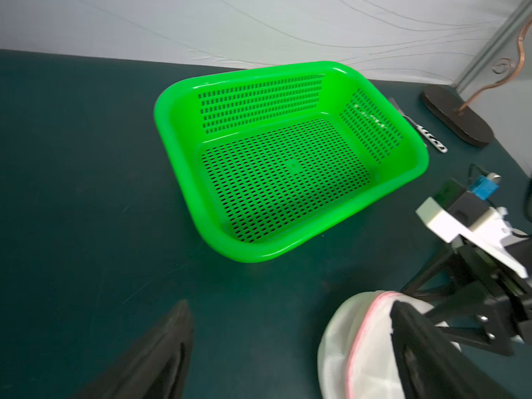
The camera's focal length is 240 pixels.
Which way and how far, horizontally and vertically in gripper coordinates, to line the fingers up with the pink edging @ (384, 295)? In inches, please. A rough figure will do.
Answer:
right by 4 inches, down by 5 inches
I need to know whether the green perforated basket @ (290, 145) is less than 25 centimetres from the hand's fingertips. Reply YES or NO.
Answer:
NO
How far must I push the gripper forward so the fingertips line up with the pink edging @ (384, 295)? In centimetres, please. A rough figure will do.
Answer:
12 centimetres
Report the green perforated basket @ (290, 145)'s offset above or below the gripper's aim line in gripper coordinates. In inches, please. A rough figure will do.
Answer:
down by 2 inches
